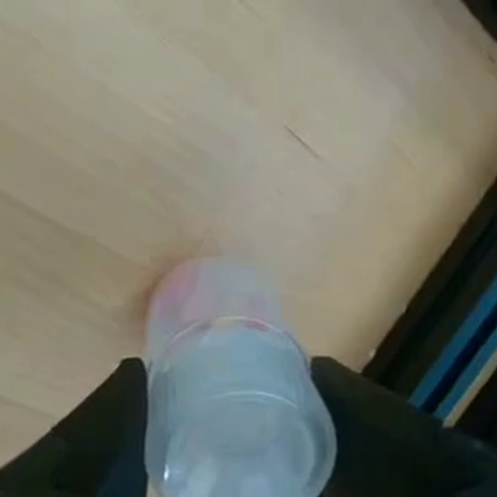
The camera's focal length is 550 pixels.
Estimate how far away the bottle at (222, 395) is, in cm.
9.1
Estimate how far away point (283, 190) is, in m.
0.141
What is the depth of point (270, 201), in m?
0.141
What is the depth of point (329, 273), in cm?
15.5
